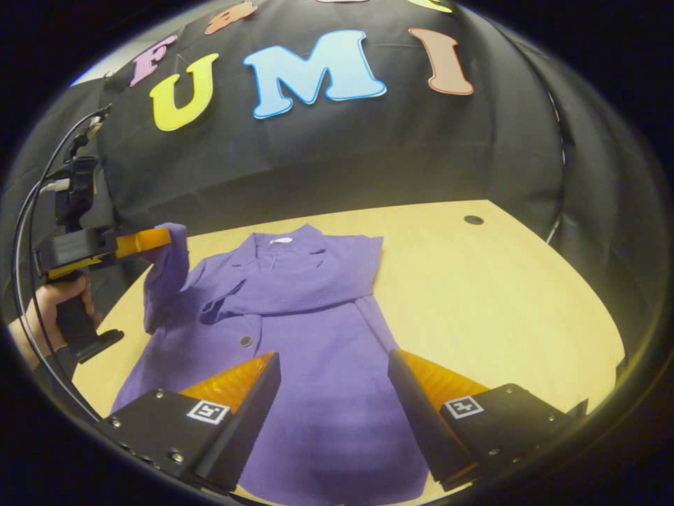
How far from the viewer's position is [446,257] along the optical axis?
37.4 cm

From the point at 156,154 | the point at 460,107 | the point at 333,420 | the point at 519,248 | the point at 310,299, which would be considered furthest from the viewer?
the point at 156,154

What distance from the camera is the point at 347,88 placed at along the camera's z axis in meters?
0.409

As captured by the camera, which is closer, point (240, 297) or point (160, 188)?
point (240, 297)

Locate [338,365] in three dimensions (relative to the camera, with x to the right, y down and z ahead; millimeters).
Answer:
(2, 144, 226)

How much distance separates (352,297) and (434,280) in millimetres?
135

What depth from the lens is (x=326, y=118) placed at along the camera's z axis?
1.537ft

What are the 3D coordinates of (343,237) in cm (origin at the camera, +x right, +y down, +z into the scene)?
(1.4, -3.7, 48.3)

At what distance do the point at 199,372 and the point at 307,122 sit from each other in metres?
0.620

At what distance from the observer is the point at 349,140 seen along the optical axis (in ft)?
1.655

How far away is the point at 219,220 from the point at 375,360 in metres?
0.662

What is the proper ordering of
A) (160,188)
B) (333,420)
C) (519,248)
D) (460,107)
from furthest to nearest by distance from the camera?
(160,188) → (460,107) → (519,248) → (333,420)

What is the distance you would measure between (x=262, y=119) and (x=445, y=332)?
0.648 meters

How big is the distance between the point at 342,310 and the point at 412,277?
12.9cm

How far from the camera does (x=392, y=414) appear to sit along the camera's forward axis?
0.528 ft

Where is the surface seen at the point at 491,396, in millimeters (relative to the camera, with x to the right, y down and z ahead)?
(68, 69, 60)

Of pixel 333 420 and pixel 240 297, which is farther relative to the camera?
pixel 240 297

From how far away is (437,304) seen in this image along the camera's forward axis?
0.940 ft

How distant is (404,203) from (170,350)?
67.2 centimetres

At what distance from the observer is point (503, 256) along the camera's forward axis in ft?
1.123

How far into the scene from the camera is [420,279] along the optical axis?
339 millimetres

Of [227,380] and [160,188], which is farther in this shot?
[160,188]

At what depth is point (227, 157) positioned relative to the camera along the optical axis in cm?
53.8
